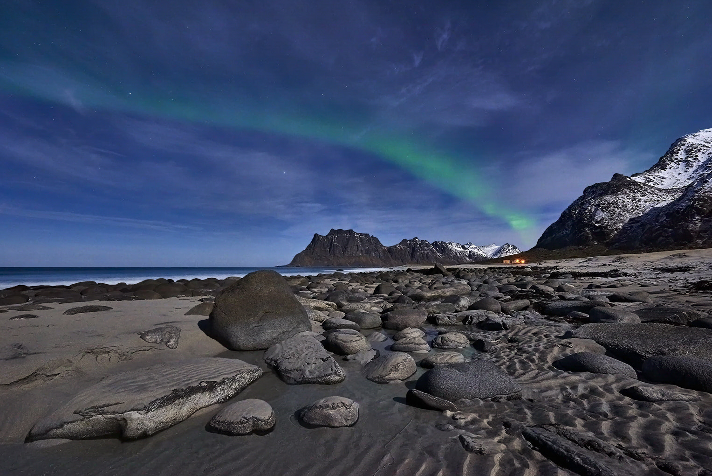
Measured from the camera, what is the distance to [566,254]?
50.4 m

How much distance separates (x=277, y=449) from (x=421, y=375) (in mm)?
2280

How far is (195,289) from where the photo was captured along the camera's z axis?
1427cm

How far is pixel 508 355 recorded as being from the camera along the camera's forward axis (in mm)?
4995

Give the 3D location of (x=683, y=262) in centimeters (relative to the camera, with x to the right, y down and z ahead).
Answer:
(1957, 151, 1775)

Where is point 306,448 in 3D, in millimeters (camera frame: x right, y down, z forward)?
(-462, 1952, 2636)

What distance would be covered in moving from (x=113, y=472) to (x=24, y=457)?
3.07 ft

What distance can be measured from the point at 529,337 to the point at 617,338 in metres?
1.36

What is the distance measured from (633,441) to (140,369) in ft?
16.7

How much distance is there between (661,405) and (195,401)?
4924mm

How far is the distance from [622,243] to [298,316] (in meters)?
67.1

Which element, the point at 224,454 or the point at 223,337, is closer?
the point at 224,454

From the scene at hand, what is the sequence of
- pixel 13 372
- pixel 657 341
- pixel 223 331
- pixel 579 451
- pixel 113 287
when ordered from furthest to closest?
1. pixel 113 287
2. pixel 223 331
3. pixel 657 341
4. pixel 13 372
5. pixel 579 451

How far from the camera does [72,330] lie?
16.9 feet

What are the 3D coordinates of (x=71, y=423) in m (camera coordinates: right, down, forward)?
(-2.70, 1.76, 2.66)

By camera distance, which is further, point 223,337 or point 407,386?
point 223,337

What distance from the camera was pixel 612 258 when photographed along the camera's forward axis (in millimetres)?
27942

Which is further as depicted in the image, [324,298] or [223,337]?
[324,298]

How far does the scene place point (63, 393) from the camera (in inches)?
131

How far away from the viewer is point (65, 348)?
14.0 ft

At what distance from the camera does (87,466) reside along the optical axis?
2.35 meters

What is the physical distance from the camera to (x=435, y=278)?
24.0 metres

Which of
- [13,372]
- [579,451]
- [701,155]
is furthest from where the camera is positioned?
[701,155]
